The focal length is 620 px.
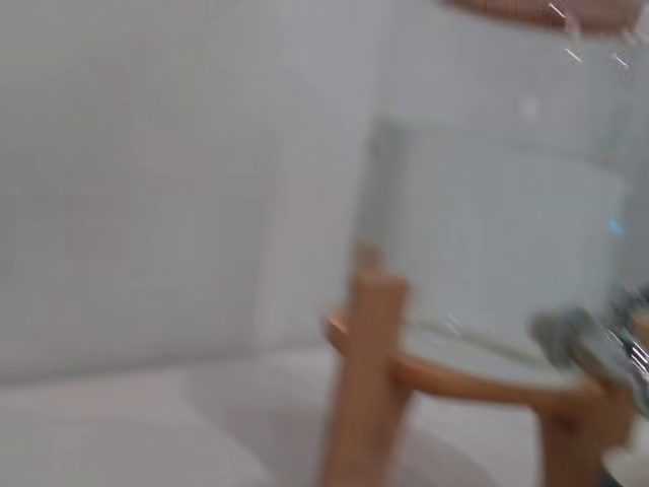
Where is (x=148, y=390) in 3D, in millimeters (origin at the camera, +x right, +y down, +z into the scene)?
(-128, 109, 470)

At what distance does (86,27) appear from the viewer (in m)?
0.402

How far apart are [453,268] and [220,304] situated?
0.262m

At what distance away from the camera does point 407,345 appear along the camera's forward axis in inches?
12.24

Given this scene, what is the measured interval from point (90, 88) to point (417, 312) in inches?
10.35

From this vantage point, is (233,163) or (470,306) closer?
(470,306)

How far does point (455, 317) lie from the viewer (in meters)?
0.318

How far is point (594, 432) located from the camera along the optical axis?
32.7 centimetres

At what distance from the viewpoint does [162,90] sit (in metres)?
0.445

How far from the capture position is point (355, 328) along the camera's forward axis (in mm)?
300

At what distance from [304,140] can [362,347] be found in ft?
0.912

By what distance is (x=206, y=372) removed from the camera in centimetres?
52.5

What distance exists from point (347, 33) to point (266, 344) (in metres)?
0.286

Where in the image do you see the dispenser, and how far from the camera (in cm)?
(497, 222), 31.5 cm

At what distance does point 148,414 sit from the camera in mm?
430

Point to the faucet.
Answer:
(593, 344)

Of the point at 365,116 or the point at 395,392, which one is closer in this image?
the point at 395,392

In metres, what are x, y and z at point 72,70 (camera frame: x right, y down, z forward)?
(-0.159, -0.114, 0.404)
